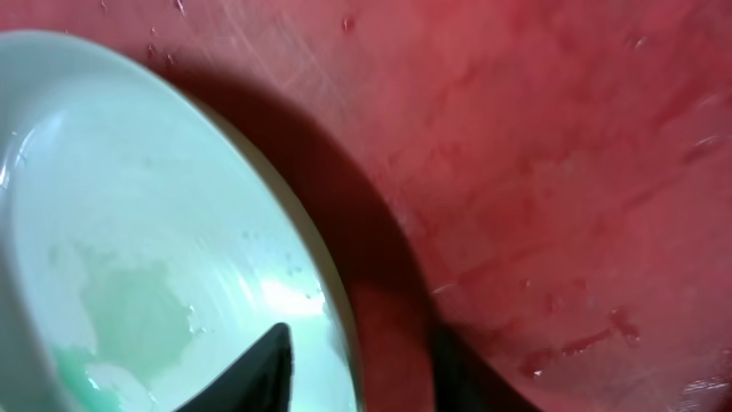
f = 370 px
| offset from gripper axis to the white plate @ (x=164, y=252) | Left: 60 mm / up: 12 mm. |
| forward reach from the jaw tips to the white plate | 23 mm. |
